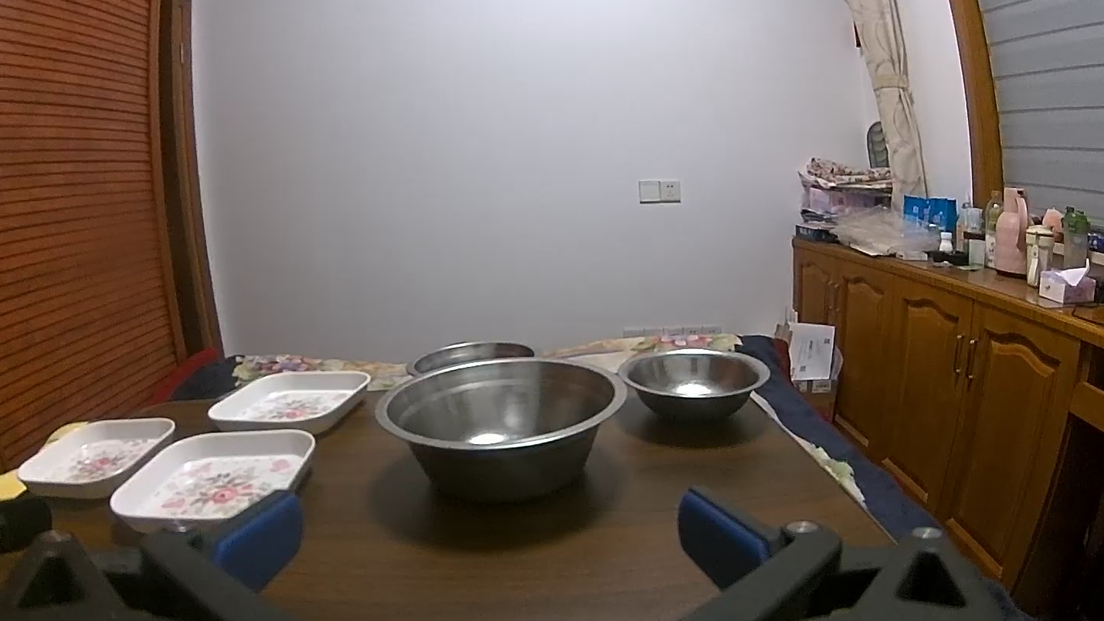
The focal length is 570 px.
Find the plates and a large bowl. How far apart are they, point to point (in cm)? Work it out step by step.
Plates: at (213, 480), depth ≈ 41.4 cm
Large bowl: at (501, 425), depth ≈ 46.8 cm
Gap in the image plane ≈ 23.7 cm
Depth gap = 46.8 − 41.4 = 5.4 cm
Total distance = √(gap in the image plane² + depth gap²) = √(23.7² + 5.4²) = 24.3 cm
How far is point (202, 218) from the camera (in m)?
2.308
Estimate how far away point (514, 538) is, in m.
0.334
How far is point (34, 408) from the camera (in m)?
0.836
